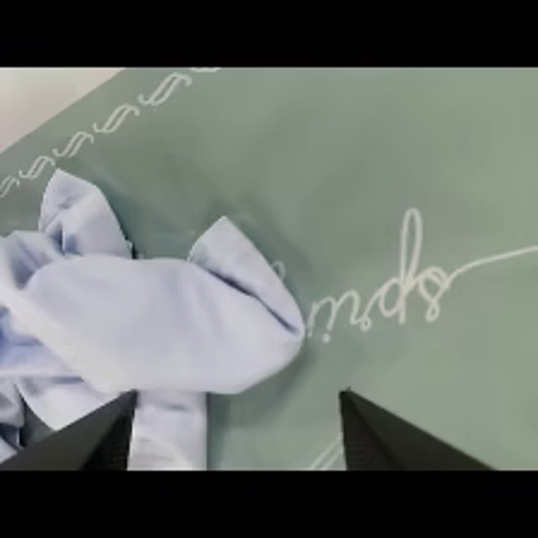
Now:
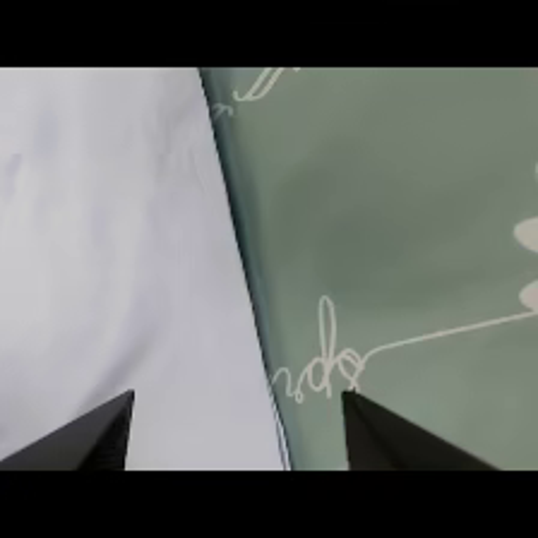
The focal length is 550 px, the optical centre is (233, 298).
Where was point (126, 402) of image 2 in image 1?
on the gripper
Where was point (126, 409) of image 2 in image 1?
on the gripper
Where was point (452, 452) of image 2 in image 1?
on the gripper
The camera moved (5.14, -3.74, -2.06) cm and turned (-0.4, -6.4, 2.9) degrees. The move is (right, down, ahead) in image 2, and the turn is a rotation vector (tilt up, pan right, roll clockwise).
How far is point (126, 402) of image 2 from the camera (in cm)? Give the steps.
Match in image 1: it moves with the camera, so can't triangulate
Estimated depth ~ 18.2 cm
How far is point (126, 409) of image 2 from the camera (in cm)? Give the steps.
Match in image 1: it moves with the camera, so can't triangulate
Estimated depth ~ 18.1 cm
